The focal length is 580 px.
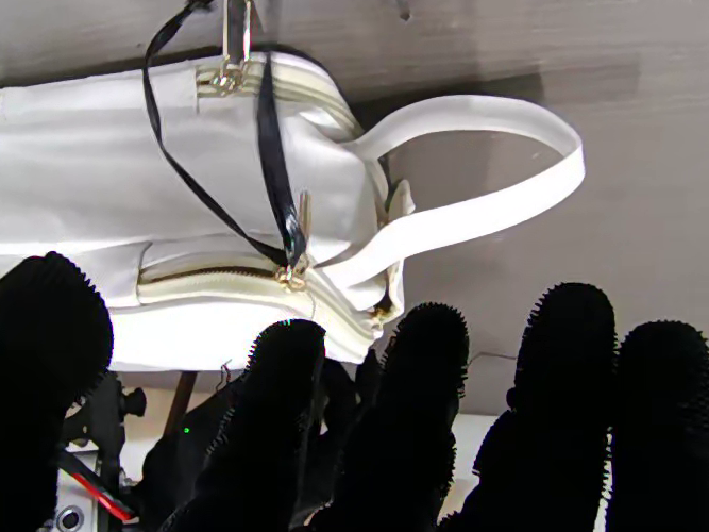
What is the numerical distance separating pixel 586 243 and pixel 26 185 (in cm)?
28.8

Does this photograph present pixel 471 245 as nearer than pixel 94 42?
No

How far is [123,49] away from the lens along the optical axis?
0.256 metres

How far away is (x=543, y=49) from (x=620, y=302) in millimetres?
214

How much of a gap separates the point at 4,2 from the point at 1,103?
5.5 centimetres

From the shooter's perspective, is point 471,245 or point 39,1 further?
point 471,245

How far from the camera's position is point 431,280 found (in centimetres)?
39.7

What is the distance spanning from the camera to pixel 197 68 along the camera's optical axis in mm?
243

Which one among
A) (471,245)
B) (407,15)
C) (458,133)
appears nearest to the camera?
(407,15)

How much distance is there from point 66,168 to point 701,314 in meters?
0.375

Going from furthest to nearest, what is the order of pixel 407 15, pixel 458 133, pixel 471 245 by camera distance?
pixel 471 245 → pixel 458 133 → pixel 407 15

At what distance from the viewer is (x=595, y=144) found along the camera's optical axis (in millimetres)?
260

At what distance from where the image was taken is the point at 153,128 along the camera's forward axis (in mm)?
247

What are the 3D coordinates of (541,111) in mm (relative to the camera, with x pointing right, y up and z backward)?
(71, 59, -225)

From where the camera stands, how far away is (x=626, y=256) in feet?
1.086

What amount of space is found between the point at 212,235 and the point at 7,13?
14.0cm

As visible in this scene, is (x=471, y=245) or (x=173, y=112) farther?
(x=471, y=245)

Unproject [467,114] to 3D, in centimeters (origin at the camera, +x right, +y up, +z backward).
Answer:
(4.5, 6.1, -23.3)

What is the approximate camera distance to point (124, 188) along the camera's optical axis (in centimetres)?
24.6

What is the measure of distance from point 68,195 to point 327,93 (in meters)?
0.124

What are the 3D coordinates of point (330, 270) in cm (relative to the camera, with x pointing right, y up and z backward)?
(-1.0, -0.2, -23.2)

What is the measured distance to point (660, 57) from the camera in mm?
216

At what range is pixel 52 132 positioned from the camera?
0.867ft
